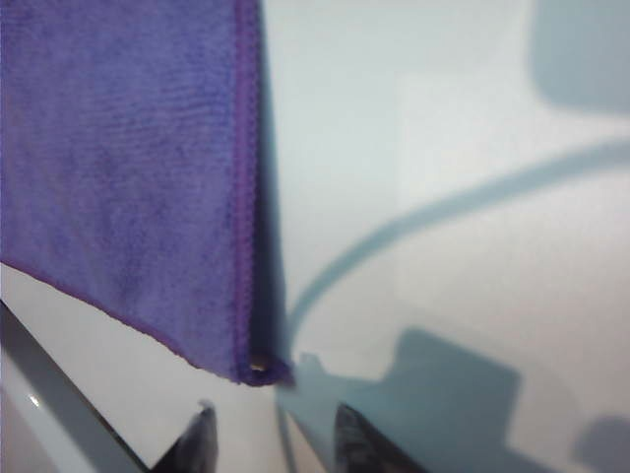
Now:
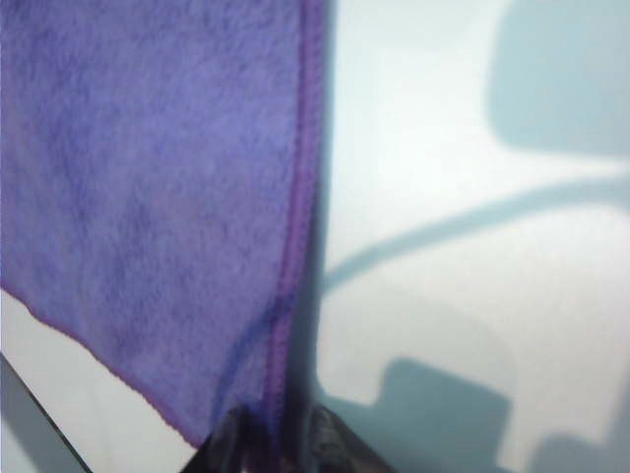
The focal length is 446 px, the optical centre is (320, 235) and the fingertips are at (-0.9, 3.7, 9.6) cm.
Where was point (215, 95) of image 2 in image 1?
[162, 27]
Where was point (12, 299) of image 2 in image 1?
[36, 280]
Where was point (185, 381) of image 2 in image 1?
[179, 310]
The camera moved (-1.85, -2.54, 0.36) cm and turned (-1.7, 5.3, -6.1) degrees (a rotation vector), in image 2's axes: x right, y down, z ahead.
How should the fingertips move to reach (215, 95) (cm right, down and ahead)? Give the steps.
Match in image 1: (162, 27)
Lens distortion: small
Corrected for the turn = (162, 27) rotated by (1.7, -5.3, 6.1) degrees = (136, -16)
Disparity in y = -16 − 95 = -111 px
Pixels from centre = -16 − 235 = -251 px
Depth = (focal length × move down − pixels from centre × move ahead) ÷ disparity = (446 × (-2.54) − (-251) × 0.36) ÷ (-111) = (-1132.84 − (-90.36)) ÷ (-111) = -1042.48 ÷ (-111) = 9.4 cm
Right of the camera = (x − centre x) × depth ÷ focal length = (215 − 320) × 9.4 ÷ 446 = -2.2 cm
Down from the camera = (y − centre y) × depth ÷ focal length = (95 − 235) × 9.4 ÷ 446 = -3.0 cm
Offset = (right, down, depth) − fingertips = (-2.2, -3.0, 9.4) − (-0.9, 3.7, 9.6) = (-1.3, -6.7, -0.2) cm
Would closing now pinch that exact spot? no
